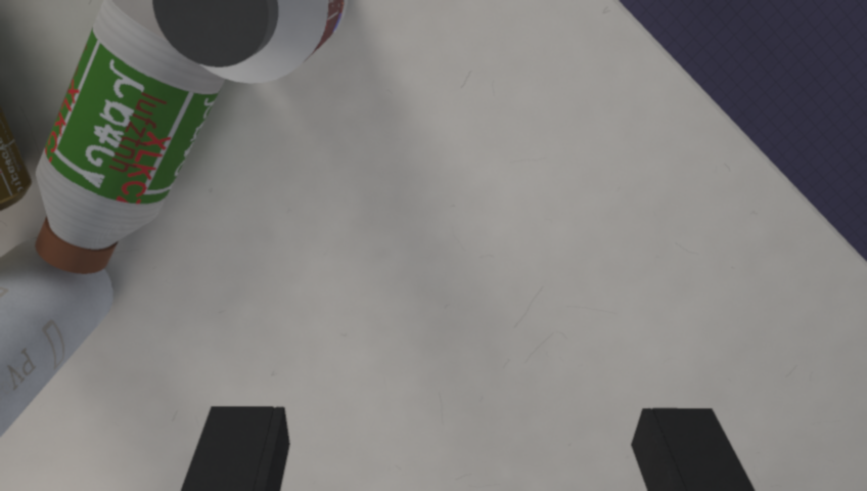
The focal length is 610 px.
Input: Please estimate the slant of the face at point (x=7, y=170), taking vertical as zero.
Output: roughly 2°
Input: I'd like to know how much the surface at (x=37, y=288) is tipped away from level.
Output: roughly 90°
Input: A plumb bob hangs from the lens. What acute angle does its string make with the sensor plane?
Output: roughly 65°
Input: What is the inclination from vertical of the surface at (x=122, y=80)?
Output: roughly 86°
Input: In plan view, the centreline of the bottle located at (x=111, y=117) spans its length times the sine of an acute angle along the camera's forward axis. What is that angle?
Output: roughly 57°
